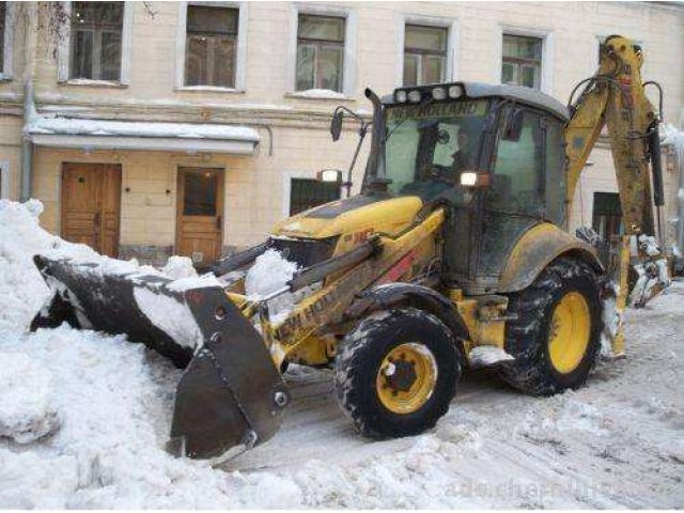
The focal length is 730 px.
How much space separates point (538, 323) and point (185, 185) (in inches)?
402

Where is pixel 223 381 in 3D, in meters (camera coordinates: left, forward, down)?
(0.68, 4.18, 0.72)

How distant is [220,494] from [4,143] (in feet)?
40.9

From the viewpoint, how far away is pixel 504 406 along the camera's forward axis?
5.80 meters

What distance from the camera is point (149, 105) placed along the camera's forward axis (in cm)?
1431

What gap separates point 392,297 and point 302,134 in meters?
10.4

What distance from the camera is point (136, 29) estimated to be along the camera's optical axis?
14.3 meters

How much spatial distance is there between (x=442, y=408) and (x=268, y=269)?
5.26 feet

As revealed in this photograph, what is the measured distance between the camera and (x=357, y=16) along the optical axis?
584 inches

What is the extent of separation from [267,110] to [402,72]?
9.81 feet

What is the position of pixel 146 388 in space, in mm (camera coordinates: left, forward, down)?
(1183, 4410, 801)

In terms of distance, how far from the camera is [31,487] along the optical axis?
3.45 m

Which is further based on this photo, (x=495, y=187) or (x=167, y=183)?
(x=167, y=183)

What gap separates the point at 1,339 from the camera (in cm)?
504

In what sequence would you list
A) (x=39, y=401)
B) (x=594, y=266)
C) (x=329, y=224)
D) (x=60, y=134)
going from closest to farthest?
(x=39, y=401) < (x=329, y=224) < (x=594, y=266) < (x=60, y=134)

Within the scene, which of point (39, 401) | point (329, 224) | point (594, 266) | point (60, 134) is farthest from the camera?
point (60, 134)

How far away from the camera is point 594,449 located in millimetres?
4953

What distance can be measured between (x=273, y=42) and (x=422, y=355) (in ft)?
36.1

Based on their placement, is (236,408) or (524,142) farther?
(524,142)

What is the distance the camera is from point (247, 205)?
14.7 m

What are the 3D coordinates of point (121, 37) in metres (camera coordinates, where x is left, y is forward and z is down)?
(4.37, 14.39, -4.33)

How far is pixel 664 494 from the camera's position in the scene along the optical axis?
4242 mm

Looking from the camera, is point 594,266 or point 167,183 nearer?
point 594,266
